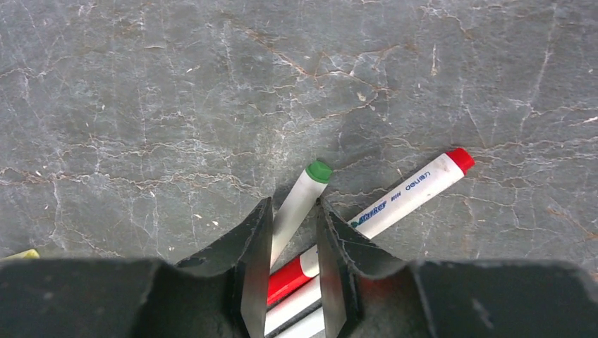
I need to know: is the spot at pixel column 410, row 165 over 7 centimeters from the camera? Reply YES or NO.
YES
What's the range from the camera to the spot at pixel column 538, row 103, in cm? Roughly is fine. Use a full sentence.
The spot at pixel column 538, row 103 appears at a camera distance of 13 centimeters.
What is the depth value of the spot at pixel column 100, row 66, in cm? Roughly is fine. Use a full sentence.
The spot at pixel column 100, row 66 has a depth from the camera of 16 centimeters.
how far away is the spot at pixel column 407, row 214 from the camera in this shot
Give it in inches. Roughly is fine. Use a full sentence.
From the lens, the spot at pixel column 407, row 214 is about 6 inches away.
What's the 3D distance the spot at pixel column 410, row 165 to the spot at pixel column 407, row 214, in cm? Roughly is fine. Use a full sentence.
The spot at pixel column 410, row 165 and the spot at pixel column 407, row 214 sit about 2 centimeters from each other.
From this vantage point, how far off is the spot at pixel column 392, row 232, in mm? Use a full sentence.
The depth of the spot at pixel column 392, row 232 is 149 millimeters.
